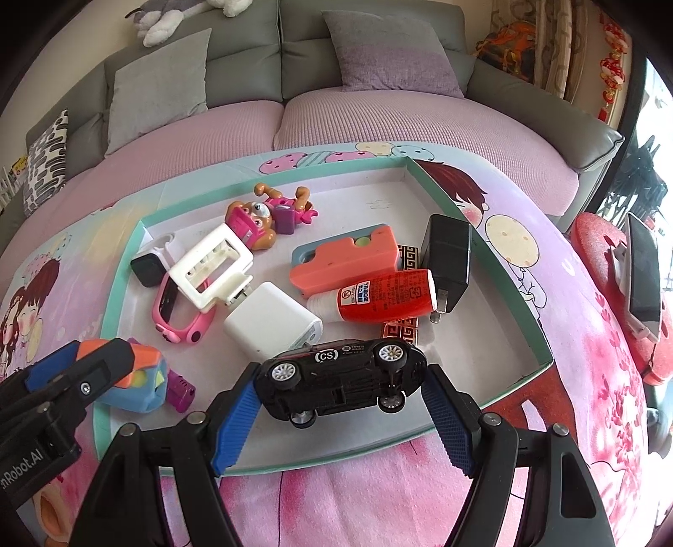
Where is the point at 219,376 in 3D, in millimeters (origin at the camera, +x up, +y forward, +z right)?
(-50, 144, -76)

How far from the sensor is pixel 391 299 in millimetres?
131

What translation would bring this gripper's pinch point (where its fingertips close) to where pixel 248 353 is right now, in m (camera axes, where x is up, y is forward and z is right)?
(0.006, 0.002, -0.051)

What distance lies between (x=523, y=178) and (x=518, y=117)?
1.219ft

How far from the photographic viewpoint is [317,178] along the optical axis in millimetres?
231

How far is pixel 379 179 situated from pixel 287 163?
0.403ft

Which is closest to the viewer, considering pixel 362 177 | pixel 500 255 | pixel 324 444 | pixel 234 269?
pixel 324 444

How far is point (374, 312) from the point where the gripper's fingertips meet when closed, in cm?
3.3

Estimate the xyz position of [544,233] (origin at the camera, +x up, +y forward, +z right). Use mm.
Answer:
(67, 206, 215)

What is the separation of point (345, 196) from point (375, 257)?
4.60 inches

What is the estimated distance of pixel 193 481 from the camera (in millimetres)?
45

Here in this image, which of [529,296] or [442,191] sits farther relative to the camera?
[442,191]

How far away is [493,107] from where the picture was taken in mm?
599

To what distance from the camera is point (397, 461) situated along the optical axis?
117 mm

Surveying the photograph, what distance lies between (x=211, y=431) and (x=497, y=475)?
85 mm

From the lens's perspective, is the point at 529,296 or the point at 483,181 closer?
the point at 529,296

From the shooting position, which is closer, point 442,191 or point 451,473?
point 451,473

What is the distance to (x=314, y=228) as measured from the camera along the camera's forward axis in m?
0.213

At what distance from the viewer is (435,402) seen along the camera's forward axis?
0.093m

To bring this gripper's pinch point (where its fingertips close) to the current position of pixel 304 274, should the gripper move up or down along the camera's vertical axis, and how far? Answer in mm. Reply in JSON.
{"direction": "up", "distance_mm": 51}

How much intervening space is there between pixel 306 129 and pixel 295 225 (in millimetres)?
304

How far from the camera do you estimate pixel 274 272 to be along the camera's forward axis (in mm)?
188

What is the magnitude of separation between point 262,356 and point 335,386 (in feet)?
0.152

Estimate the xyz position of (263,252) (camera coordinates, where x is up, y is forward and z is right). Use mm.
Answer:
(36, 200, -62)

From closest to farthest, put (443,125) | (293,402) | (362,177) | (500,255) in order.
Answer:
(293,402) → (500,255) → (362,177) → (443,125)

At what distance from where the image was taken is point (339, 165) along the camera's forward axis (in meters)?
0.227

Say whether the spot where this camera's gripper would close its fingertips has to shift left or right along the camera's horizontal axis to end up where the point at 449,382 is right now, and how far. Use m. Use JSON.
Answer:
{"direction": "right", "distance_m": 0.041}
